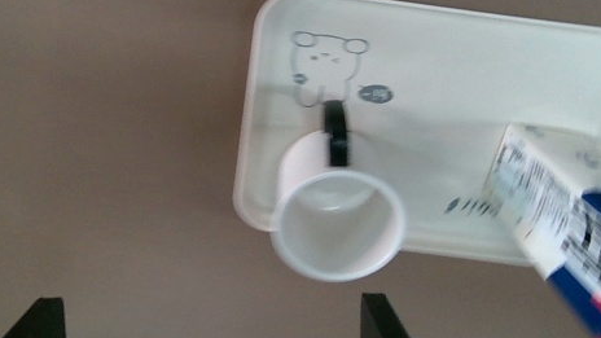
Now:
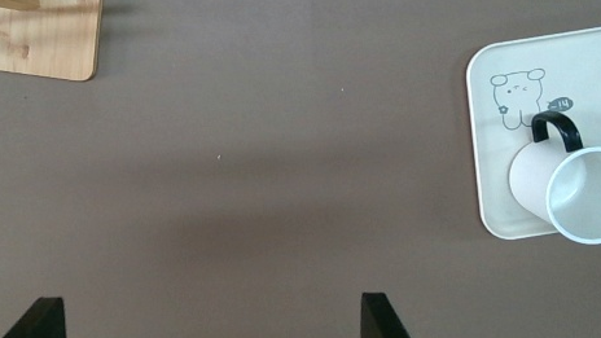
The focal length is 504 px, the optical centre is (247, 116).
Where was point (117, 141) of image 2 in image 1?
out of view
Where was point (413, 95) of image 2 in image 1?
[186, 25]
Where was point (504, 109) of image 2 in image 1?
[301, 78]
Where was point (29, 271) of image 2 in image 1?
out of view
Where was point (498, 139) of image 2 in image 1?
[283, 112]
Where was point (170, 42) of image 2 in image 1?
out of view
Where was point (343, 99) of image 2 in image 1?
[92, 2]
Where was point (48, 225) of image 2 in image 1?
out of view
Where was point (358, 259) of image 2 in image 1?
[84, 197]
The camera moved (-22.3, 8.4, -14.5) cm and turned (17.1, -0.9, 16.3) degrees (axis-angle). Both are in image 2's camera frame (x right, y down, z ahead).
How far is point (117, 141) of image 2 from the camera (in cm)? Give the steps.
Match in image 1: out of view, so can't triangulate
Depth ≈ 55.0 cm
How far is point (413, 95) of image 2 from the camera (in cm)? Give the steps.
Match in image 1: (186, 25)
Lens distortion: small
Corrected for the turn = (186, 25) rotated by (-17.1, 0.9, -16.3) degrees = (193, 194)
Parallax in x = 193 − 413 = -220 px
Pixels from centre = 193 − 247 = -54 px
Depth = (focal length × move right − pixels from centre × move ahead) / parallax = (504 × (-22.3) − (-54) × (-14.5)) / (-220) = (-11239.2 − 783) / (-220) = -12022.2 / (-220) = 54.6 cm
